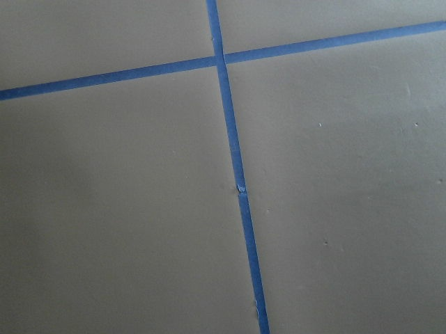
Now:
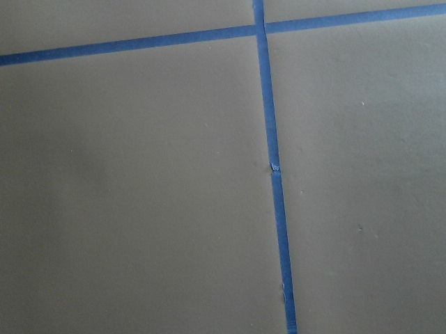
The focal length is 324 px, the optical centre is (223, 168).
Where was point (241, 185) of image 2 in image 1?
[210, 207]
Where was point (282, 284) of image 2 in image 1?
[255, 301]
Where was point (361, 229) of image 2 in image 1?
[326, 243]
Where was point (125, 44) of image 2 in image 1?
[92, 80]
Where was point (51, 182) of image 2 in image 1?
[27, 214]
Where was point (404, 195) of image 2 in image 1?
[365, 208]
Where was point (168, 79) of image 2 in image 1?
[136, 110]
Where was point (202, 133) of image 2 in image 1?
[170, 160]
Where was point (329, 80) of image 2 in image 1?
[287, 104]
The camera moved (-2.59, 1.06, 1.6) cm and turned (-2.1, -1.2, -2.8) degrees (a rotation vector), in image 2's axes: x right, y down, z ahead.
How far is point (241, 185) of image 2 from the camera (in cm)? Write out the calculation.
Match in image 1: (210, 207)
Lens distortion: small
With the camera's turn undone = (210, 207) rotated by (2.1, 1.2, 2.8) degrees = (215, 194)
Disparity in x = 215 − 241 = -26 px
Pixels from centre = 215 − 223 = -8 px
Depth = (focal length × move right − pixels from centre × move ahead) / disparity = (324 × (-2.59) − (-8) × 1.6) / (-26) = (-839.16 − (-12.8)) / (-26) = -826.36 / (-26) = 31.8 cm
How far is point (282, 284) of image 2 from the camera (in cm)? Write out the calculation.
Match in image 1: (255, 301)
Lens distortion: small
With the camera's turn undone = (255, 301) rotated by (2.1, 1.2, 2.8) degrees = (255, 289)
Disparity in x = 255 − 282 = -27 px
Pixels from centre = 255 − 223 = 32 px
Depth = (focal length × move right − pixels from centre × move ahead) / disparity = (324 × (-2.59) − 32 × 1.6) / (-27) = (-839.16 − 51.2) / (-27) = -890.36 / (-27) = 33.0 cm
